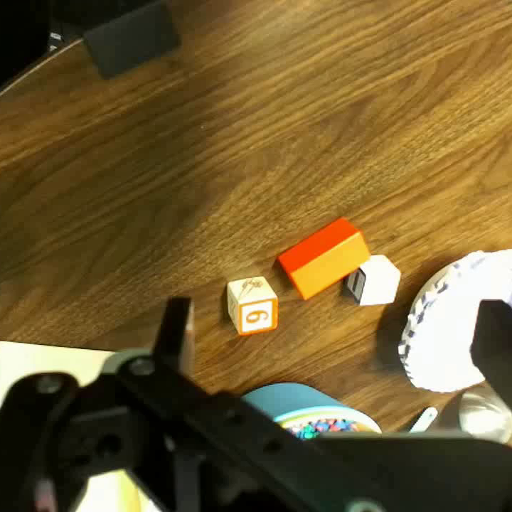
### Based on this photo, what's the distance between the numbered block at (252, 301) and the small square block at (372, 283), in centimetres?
About 10 centimetres

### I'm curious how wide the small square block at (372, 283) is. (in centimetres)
About 4 centimetres

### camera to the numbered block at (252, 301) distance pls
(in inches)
About 15 inches

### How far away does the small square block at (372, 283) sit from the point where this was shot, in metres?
About 0.41 metres

